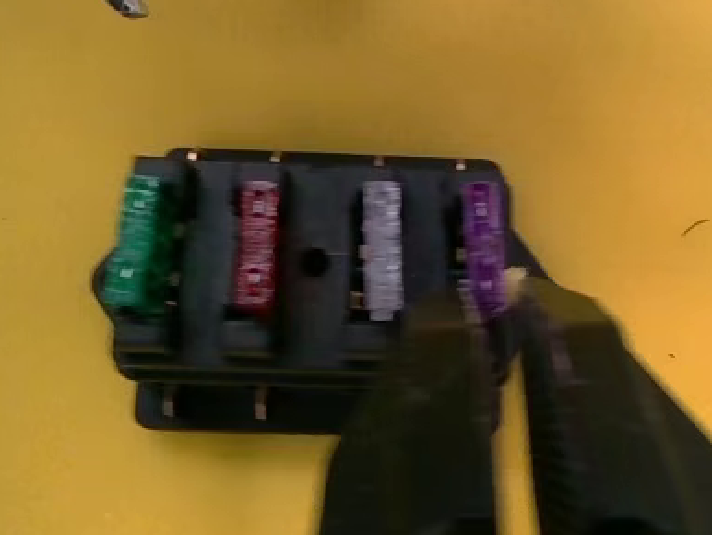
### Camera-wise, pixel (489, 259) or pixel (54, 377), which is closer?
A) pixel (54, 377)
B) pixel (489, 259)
B

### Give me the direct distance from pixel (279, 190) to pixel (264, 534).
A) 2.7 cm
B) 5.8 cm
B

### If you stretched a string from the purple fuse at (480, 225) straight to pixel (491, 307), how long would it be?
1.4 cm.

